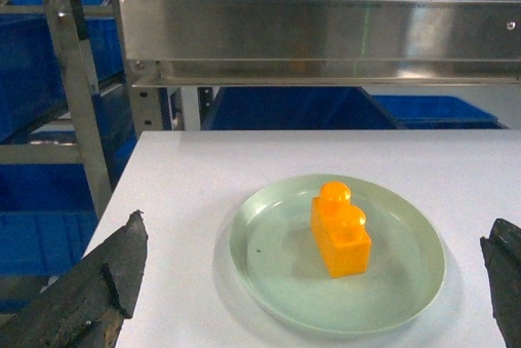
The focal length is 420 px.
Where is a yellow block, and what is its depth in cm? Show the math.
Pixel: (339, 229)
Endpoints: (330, 182), (349, 275)
Span in pixels = √((349 − 330)² + (275 − 182)²) = 95 px
Physical span ≈ 7.7 cm
Depth = focal length × physical span / span in pixels = 420 × 7.7 / 95 = 34.0 cm
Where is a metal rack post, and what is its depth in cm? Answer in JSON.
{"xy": [74, 58], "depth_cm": 58.3}
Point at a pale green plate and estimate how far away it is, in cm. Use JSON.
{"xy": [278, 282], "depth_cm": 33.8}
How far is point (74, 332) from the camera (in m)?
0.071
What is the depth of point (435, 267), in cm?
33.8
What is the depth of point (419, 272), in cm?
34.5
